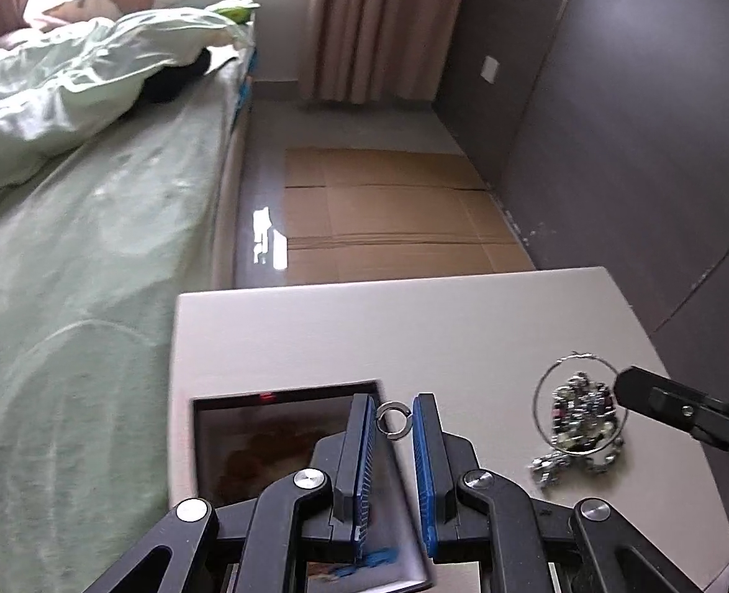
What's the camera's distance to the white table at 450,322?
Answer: Close to 30.6 centimetres.
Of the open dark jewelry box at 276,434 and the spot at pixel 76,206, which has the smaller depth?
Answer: The open dark jewelry box at 276,434 is closer to the camera.
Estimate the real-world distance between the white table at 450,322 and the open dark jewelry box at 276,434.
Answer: Best guess: 16.7 centimetres.
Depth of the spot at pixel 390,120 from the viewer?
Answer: 148.2 centimetres, roughly.
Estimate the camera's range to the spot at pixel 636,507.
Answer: Depth: 20.8 centimetres.
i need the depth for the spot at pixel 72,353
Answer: It's 23.5 centimetres away.
